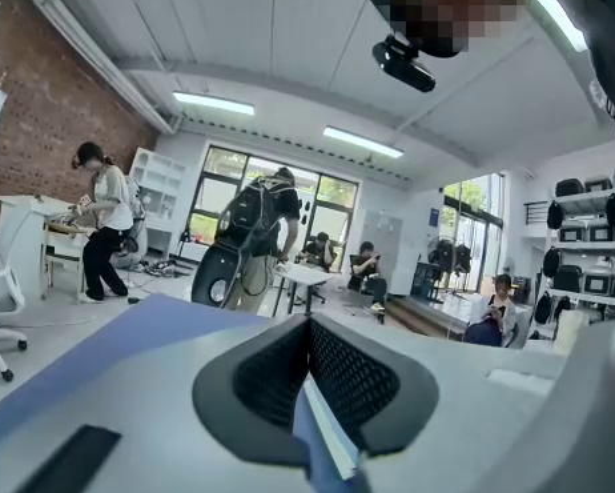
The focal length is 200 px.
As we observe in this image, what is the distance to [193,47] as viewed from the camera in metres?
1.538

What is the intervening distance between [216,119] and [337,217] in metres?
3.514

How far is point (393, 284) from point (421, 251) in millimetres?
1252

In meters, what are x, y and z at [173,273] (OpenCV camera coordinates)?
(-2.229, 0.517, 3.063)

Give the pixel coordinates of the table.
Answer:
[109,355]

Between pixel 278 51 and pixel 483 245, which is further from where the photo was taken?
pixel 483 245

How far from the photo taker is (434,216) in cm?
484.5

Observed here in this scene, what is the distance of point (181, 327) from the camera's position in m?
0.485

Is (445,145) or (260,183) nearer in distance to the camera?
(260,183)

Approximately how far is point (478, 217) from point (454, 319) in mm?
3973

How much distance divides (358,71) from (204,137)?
372.7 cm

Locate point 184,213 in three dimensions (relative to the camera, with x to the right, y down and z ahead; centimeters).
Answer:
(-270.7, -64.6, 399.0)

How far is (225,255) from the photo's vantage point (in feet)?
4.265

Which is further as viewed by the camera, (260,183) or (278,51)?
(278,51)

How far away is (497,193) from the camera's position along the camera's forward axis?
196.45 inches

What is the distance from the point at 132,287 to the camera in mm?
2157

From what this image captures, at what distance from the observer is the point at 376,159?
3880mm

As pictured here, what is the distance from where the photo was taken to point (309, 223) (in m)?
4.667
